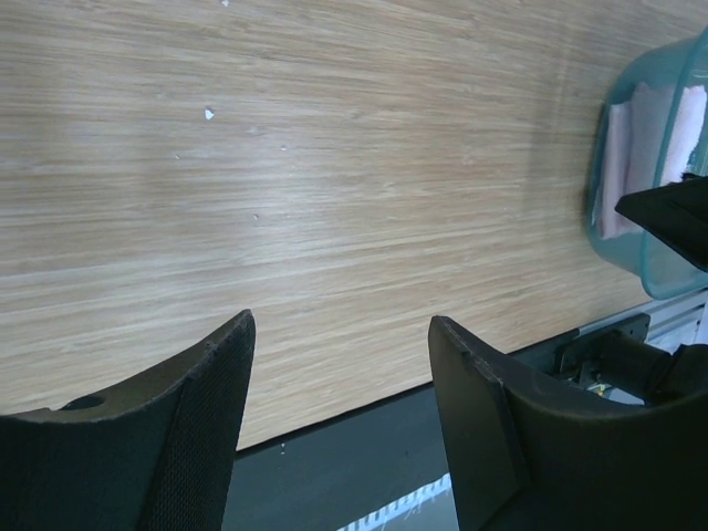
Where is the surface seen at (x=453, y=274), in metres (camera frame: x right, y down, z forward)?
(0.080, 0.006, 0.357)

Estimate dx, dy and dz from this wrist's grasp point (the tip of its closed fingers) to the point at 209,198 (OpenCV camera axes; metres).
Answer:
(-0.076, -0.056, 0.086)

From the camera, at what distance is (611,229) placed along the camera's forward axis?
0.428m

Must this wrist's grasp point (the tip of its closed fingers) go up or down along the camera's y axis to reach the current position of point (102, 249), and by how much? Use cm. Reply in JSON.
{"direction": "up", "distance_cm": 2.7}

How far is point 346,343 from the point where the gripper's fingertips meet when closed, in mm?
170

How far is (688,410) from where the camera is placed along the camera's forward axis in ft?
0.137

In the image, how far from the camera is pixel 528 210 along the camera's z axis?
1.275 feet

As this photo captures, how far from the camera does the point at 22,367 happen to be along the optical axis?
208 mm

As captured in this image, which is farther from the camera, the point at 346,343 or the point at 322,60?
the point at 346,343

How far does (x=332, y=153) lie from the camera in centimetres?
26.8

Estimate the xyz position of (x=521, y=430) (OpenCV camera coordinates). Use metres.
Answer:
(0.028, 0.028, 0.073)

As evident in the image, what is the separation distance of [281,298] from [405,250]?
0.101 m

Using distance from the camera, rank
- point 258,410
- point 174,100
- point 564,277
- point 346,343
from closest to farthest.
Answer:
point 174,100
point 258,410
point 346,343
point 564,277

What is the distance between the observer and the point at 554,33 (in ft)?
1.135

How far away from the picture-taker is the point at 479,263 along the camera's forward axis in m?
0.372

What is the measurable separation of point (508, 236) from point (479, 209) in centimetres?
4.9

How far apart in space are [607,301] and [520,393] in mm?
518

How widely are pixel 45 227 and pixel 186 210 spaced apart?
0.207 ft

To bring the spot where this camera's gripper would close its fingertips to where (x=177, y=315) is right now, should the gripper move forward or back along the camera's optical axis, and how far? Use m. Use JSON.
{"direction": "forward", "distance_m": 0.093}

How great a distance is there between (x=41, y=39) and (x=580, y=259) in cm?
47.2

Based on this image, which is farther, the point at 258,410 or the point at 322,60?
the point at 258,410

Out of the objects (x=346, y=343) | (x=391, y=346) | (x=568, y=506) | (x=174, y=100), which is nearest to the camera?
(x=568, y=506)

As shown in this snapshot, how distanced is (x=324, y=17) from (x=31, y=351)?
23.2cm

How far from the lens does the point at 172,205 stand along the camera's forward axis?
0.226 metres

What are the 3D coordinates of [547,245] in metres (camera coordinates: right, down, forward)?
(0.186, -0.022, 0.418)

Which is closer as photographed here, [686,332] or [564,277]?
[564,277]

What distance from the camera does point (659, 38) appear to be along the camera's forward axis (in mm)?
428
